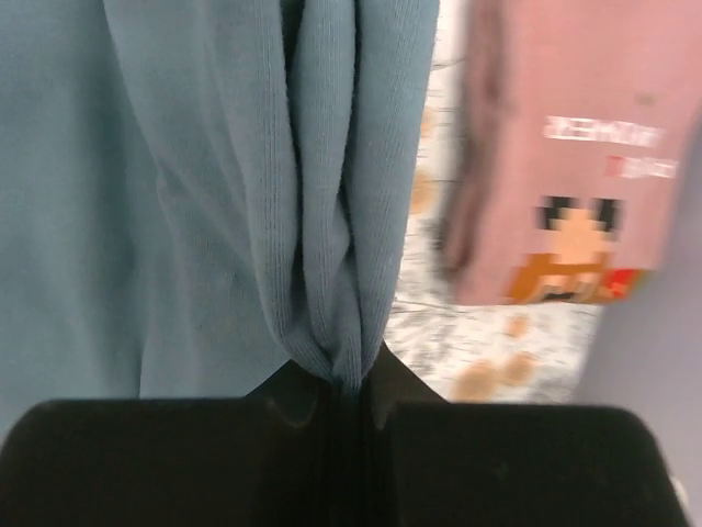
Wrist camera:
Calculate the distance from point 565,306 to point 443,301. (in cm)
12.2 cm.
Point 565,306 is how far from the camera, in cm?
34.4 cm.
How far from the camera would you say point 443,301 is, in cm?
29.2 cm.
Relative to the camera, is point 264,500 farther off than point 566,259?
No.
